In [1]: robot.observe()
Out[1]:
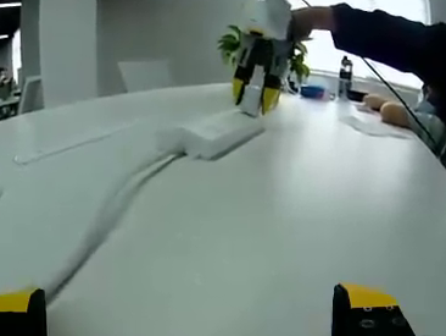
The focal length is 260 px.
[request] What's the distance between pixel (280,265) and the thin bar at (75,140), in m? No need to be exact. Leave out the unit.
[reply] 0.38
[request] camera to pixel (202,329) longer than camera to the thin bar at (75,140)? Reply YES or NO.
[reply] NO
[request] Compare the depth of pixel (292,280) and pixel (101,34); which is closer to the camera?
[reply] pixel (292,280)
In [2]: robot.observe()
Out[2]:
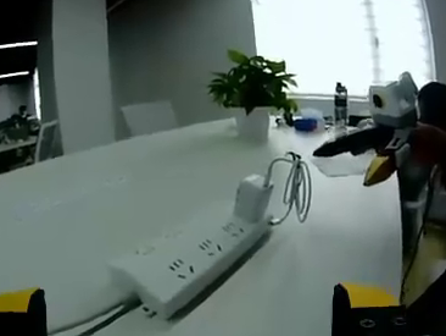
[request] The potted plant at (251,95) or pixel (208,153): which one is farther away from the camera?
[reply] potted plant at (251,95)
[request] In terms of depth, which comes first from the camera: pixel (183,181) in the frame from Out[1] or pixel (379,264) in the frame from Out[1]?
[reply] pixel (379,264) in the frame from Out[1]
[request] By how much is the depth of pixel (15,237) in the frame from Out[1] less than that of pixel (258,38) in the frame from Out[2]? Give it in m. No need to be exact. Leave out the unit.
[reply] 2.23
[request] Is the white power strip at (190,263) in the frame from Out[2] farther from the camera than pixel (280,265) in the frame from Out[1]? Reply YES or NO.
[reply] YES
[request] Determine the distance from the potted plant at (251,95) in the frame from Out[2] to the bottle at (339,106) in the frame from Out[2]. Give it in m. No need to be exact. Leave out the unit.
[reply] 0.61
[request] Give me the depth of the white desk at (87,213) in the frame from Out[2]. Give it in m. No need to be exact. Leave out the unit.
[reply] 0.41
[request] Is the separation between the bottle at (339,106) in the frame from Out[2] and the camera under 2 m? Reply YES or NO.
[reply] YES
